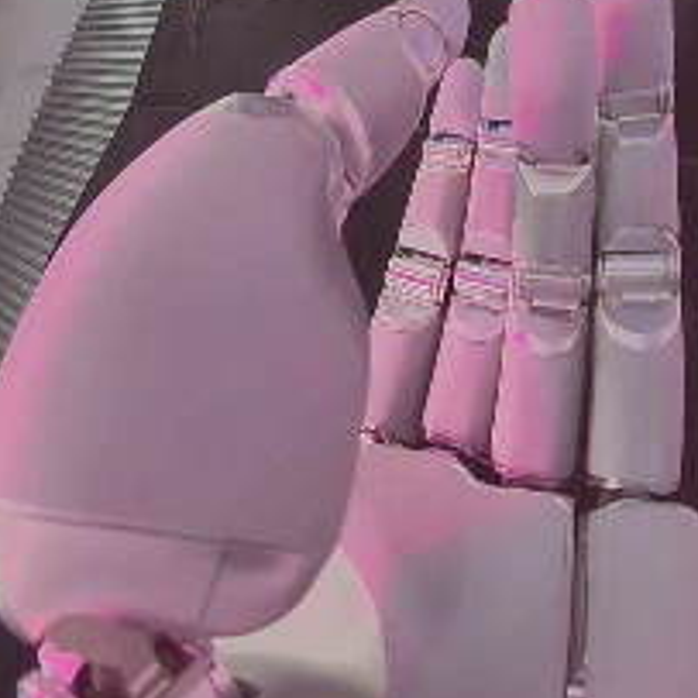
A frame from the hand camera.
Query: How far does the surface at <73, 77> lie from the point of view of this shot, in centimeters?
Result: approx. 106.9 centimeters
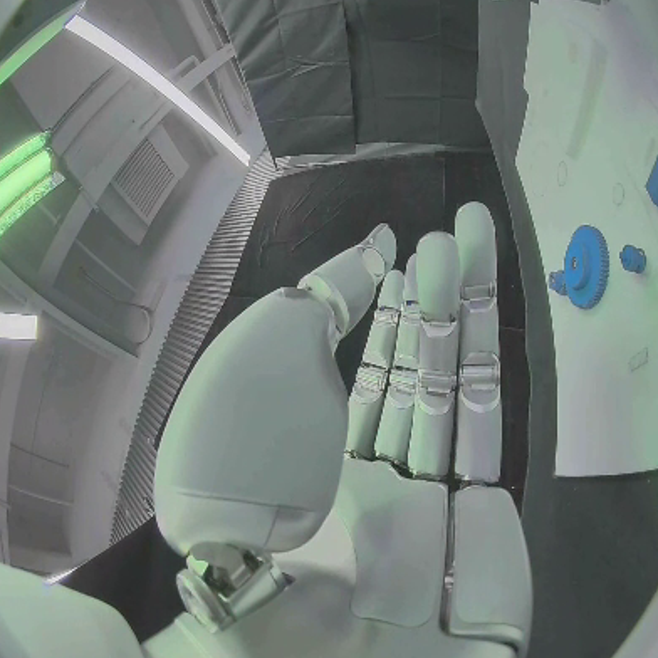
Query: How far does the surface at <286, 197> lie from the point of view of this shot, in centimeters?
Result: approx. 122.3 centimeters
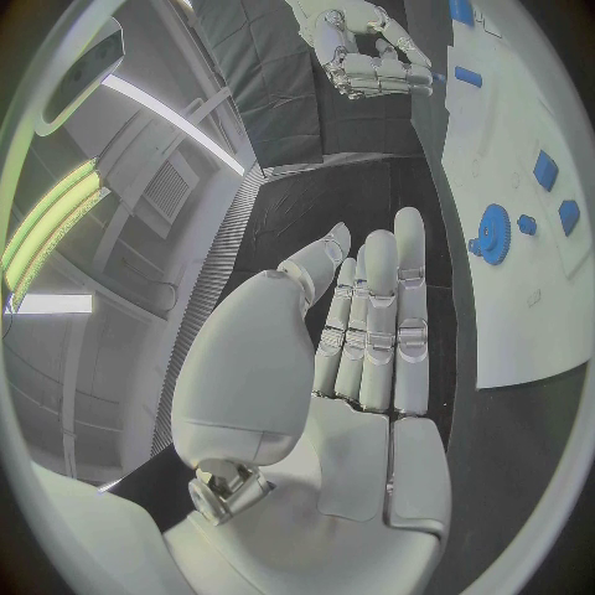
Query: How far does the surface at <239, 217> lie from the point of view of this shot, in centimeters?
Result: approx. 129.7 centimeters
